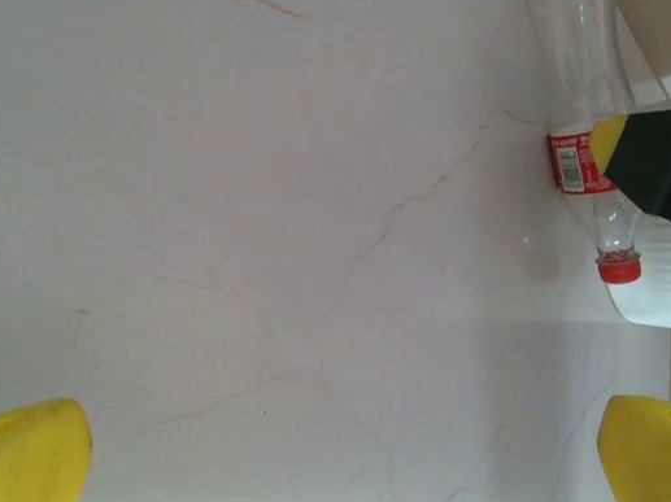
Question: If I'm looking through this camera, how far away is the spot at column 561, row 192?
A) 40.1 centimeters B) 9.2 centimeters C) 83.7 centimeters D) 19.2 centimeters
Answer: A)

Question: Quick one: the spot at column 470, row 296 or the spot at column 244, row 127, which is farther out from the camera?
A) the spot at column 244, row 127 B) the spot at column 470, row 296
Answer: B)

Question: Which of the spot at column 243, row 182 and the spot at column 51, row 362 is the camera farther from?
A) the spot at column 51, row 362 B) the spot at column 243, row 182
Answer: B)

